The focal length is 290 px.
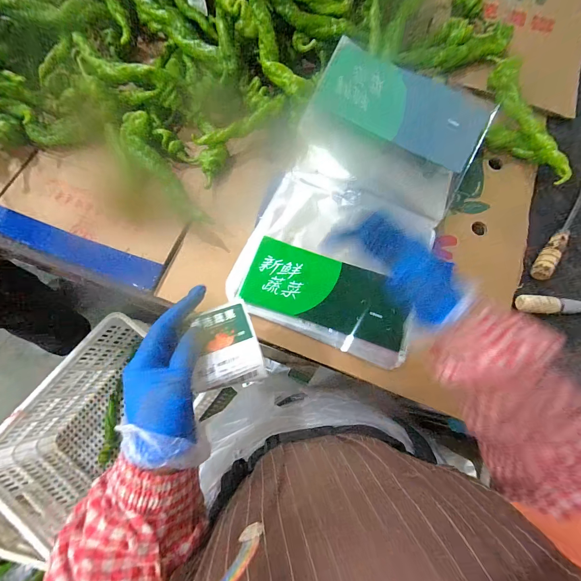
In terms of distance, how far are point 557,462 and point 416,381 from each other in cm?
15.8

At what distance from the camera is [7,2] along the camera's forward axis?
40.8 centimetres

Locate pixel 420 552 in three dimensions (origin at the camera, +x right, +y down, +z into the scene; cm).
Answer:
(6.8, 13.8, 15.4)

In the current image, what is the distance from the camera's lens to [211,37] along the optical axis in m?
0.459

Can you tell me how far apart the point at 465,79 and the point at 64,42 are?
2.061 ft

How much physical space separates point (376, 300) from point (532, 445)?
0.215 m

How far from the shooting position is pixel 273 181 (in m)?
0.449

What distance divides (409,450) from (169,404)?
0.280 metres

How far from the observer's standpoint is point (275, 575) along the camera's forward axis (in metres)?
0.153

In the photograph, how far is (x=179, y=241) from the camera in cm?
44.0

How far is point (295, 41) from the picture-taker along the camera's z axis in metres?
0.434

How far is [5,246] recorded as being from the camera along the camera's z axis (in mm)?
437

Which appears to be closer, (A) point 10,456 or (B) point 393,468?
(B) point 393,468

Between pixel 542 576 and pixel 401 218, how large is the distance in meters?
0.381

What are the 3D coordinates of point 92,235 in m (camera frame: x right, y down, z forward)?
(-0.300, -0.084, 0.443)

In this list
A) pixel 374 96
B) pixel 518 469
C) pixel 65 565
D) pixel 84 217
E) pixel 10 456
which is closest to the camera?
pixel 65 565

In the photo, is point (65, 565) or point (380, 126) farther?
point (380, 126)

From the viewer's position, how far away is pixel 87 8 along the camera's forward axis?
16.86 inches

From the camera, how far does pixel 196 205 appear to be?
0.451m

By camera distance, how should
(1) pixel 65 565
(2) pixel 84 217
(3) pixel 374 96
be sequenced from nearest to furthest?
(1) pixel 65 565, (3) pixel 374 96, (2) pixel 84 217

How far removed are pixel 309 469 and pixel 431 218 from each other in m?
0.360

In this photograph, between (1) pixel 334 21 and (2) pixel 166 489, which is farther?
(1) pixel 334 21

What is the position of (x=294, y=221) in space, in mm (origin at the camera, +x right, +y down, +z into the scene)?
(6, -102, 432)
